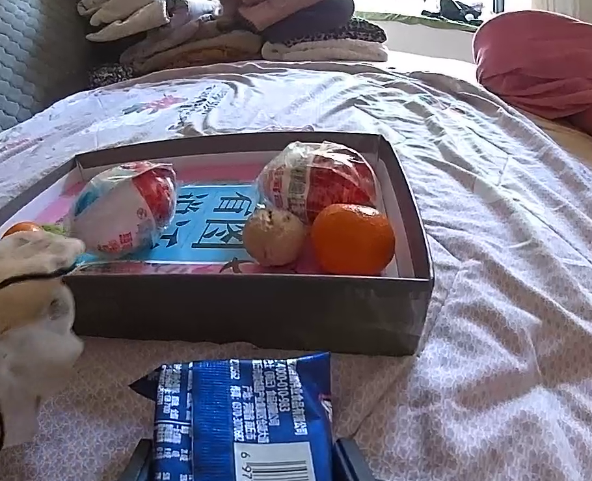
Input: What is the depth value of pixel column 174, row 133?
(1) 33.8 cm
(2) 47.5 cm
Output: (2) 47.5 cm
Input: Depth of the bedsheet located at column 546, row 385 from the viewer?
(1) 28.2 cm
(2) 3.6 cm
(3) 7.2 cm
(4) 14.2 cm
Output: (4) 14.2 cm
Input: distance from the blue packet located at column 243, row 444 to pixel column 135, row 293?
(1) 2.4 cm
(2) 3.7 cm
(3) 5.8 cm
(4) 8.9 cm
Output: (4) 8.9 cm
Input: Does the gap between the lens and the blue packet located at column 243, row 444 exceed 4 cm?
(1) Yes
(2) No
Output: (1) Yes
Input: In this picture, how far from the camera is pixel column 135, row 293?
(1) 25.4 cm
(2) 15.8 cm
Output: (2) 15.8 cm
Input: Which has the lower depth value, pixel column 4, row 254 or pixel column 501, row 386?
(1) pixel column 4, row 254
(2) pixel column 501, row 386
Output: (1) pixel column 4, row 254
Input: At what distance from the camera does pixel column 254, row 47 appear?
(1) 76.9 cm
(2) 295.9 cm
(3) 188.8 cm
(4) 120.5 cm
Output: (4) 120.5 cm
